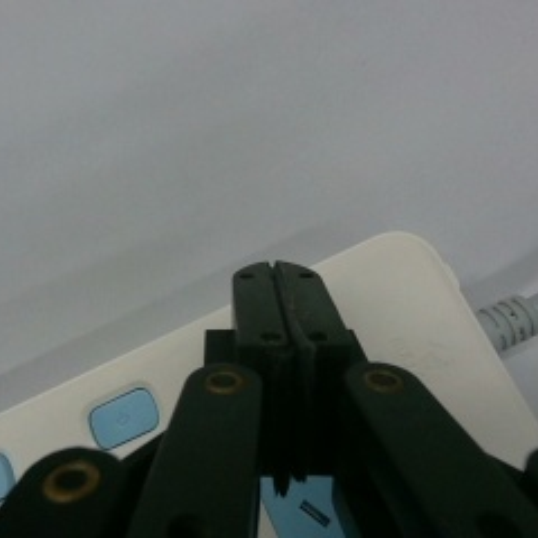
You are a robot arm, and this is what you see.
To crop the white plastic power strip out of the photo while keeping the blue switch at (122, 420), which edge should you trim from: top or bottom?
Top.
To push the white plastic power strip aside, should the gripper travel along the right or left part of the frame?
Right.
To slide the white plastic power strip away from the centre of the photo, which side of it should I push, left or right?
Left.
